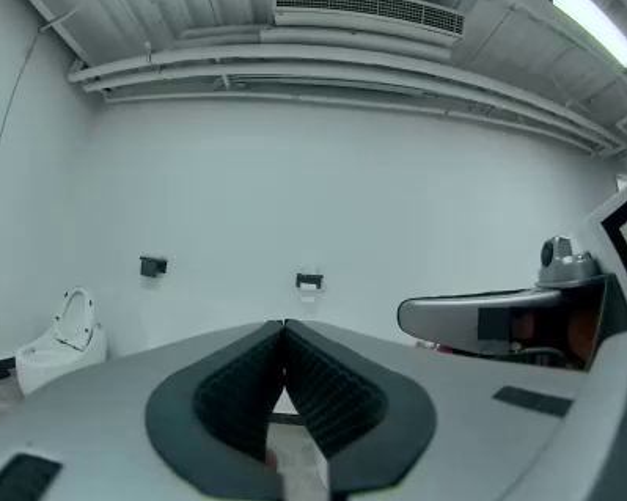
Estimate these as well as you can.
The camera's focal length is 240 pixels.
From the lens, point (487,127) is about 1.83 m away.
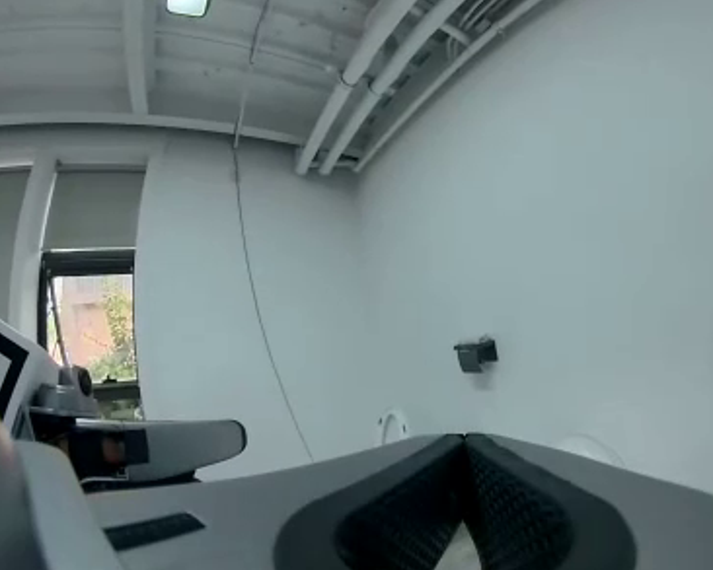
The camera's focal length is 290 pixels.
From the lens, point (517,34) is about 0.97 m away.
